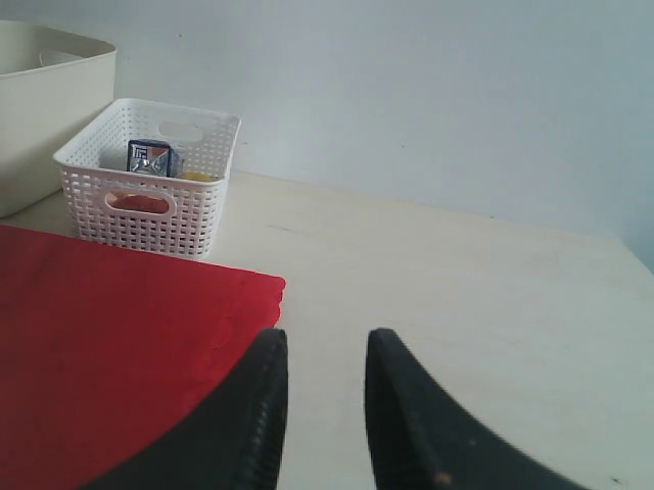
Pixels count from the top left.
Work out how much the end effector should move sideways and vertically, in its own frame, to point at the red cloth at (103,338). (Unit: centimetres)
16.2 cm to the left, 13.5 cm down
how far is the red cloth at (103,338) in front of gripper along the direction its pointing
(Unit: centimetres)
approx. 22.2 cm
